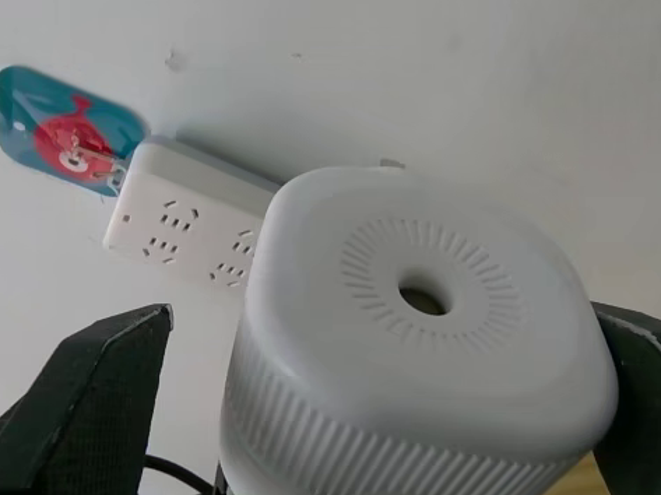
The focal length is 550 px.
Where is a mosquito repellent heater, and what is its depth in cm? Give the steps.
Location: (419, 379)
Edges: (238, 335), (611, 420)
Size in the image = √((611 - 238)² + (420 - 335)²) = 383 px
Real size ≈ 5.3 cm
Distance from the camera = focal length × real size / size in the image = 550 × 5.3 / 383 = 7.6 cm
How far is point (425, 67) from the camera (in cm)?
25.9
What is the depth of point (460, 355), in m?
0.07
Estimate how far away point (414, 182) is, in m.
0.10
